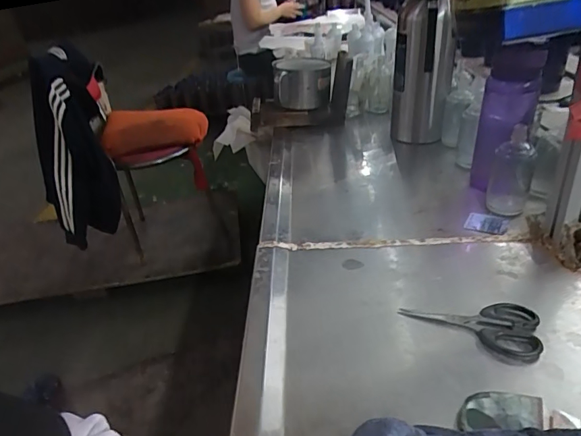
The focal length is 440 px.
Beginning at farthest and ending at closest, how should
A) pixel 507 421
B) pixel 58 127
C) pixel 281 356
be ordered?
pixel 58 127
pixel 281 356
pixel 507 421

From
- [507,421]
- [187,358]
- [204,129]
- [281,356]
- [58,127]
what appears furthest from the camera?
[204,129]

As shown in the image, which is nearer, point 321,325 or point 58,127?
point 321,325

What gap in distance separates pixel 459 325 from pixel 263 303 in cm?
20.7

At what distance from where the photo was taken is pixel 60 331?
1.615m

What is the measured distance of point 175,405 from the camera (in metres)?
1.139

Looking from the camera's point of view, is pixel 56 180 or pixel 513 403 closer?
pixel 513 403

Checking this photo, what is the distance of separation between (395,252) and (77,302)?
1444 mm

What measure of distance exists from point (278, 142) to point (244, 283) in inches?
25.39

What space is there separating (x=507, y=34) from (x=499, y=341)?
0.289m

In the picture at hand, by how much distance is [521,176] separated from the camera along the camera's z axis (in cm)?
63.4

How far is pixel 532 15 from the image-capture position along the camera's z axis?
15.44 inches

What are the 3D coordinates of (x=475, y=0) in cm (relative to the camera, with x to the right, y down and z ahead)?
(18.2, -21.4, 44.1)

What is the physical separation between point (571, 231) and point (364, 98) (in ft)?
2.076

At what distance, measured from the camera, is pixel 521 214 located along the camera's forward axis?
2.108 feet

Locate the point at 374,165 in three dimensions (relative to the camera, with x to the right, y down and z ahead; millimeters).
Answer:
(159, -100, 850)

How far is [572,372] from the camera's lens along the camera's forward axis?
0.406 m

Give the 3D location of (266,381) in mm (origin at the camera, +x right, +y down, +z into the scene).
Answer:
(-25, 169, 456)

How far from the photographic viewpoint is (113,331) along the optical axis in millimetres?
1559

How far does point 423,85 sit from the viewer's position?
2.616ft

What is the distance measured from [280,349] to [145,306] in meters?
1.223

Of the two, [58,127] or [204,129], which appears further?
[204,129]

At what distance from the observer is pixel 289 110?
102.6 cm
